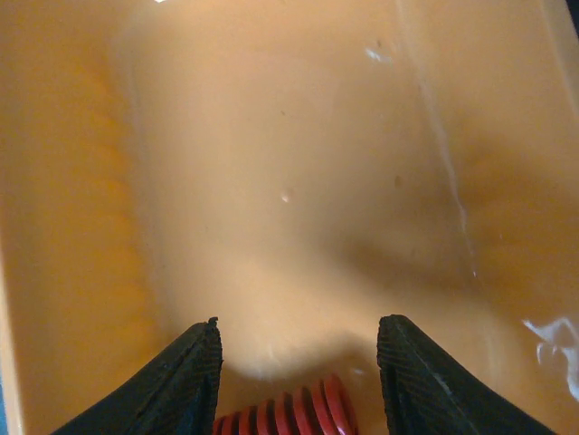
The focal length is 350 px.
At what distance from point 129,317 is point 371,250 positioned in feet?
0.34

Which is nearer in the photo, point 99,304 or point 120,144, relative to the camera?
point 99,304

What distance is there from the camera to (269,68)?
0.16m

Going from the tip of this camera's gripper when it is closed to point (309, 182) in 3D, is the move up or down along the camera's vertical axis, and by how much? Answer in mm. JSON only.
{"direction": "up", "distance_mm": 47}

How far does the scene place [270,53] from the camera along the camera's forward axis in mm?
157

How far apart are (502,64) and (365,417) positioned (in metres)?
0.13

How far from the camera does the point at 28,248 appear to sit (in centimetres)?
11.0

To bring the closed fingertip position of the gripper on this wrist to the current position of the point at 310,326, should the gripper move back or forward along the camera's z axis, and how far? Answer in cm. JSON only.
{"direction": "forward", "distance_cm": 5.2}

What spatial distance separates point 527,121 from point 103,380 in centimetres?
15.7

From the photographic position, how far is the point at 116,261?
0.14 metres

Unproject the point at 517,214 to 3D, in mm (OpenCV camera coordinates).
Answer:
(72, 0, 108)

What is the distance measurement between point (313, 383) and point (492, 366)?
6.8 centimetres

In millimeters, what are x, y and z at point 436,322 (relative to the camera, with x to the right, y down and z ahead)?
(59, 42, 138)

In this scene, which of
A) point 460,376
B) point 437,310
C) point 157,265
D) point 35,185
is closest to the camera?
point 460,376

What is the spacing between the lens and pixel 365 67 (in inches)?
5.88

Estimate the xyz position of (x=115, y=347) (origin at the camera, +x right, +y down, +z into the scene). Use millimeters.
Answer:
(-64, 49, 131)

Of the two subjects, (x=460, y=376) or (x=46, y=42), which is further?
(x=46, y=42)

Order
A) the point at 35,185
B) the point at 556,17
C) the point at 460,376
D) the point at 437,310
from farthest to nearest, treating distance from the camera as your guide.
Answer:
the point at 437,310
the point at 35,185
the point at 556,17
the point at 460,376

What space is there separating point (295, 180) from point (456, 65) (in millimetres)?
74

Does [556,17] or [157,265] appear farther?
[157,265]

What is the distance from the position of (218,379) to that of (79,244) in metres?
0.08

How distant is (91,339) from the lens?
0.12 metres

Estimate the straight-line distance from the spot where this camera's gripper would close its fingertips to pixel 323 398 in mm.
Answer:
45

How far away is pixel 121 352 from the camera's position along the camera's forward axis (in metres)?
0.13

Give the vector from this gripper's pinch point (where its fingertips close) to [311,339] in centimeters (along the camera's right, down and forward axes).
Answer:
(0.9, 1.9, 5.1)

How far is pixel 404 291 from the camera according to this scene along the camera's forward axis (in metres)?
0.14

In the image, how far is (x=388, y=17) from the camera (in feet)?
0.49
